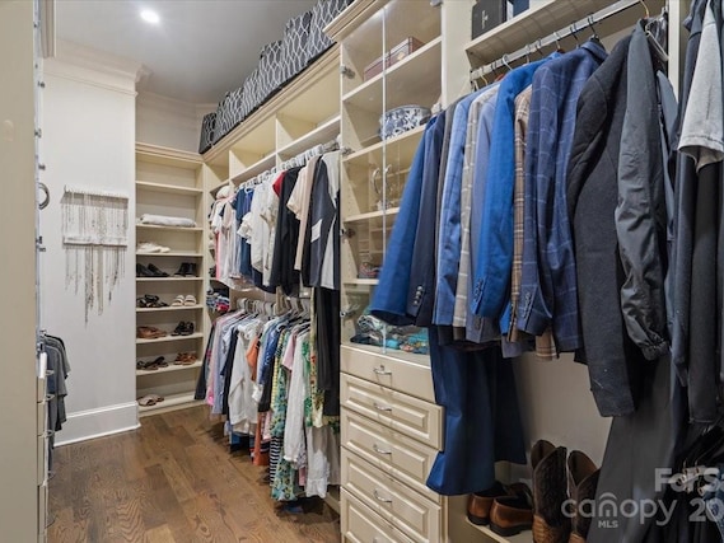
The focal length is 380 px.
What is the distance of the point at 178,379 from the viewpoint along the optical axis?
12.7ft

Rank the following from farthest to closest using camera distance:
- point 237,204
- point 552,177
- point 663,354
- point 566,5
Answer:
point 237,204 → point 566,5 → point 552,177 → point 663,354

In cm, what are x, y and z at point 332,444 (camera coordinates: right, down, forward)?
(-14, 88, 192)

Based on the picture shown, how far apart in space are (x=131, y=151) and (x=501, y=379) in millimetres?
3377

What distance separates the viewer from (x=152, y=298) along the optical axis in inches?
142

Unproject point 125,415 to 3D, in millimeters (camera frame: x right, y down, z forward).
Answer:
(-1922, 1171, 3160)

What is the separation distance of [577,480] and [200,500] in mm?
1966

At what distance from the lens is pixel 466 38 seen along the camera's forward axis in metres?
1.31

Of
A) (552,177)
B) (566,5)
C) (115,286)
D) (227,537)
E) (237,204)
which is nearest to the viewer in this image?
(552,177)

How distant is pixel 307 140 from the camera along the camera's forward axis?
231 centimetres

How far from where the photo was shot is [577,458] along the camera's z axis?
111 centimetres

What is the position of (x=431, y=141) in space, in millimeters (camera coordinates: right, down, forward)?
(222, -409, 1174)

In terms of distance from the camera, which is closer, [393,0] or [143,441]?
[393,0]

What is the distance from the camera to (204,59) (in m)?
3.06

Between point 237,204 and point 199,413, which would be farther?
point 199,413

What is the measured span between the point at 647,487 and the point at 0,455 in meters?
1.37

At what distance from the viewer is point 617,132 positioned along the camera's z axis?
0.77m

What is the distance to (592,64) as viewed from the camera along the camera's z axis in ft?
2.92

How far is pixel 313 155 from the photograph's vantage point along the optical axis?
6.66 ft

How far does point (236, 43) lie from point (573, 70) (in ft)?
8.79

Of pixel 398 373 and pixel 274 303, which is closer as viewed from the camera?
pixel 398 373

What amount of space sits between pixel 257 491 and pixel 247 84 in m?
2.77

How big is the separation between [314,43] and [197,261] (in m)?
2.59
